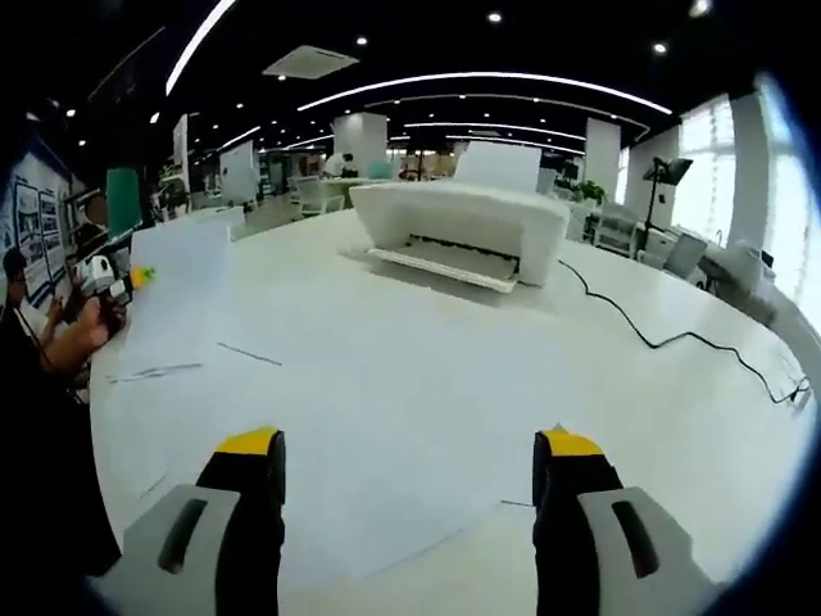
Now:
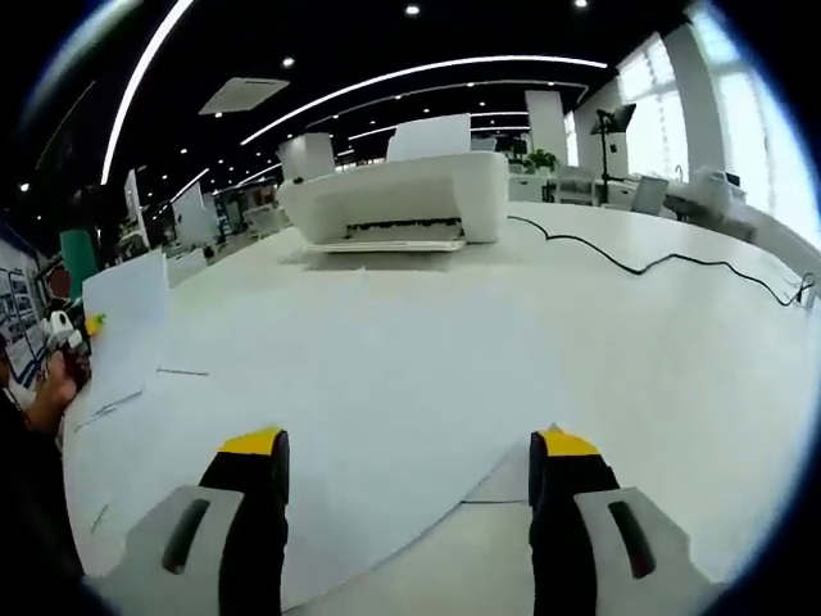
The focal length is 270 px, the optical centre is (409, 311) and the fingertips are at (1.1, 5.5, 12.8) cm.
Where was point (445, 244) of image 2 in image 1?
[500, 283]
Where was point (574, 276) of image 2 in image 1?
[601, 340]
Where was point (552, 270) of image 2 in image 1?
[584, 327]
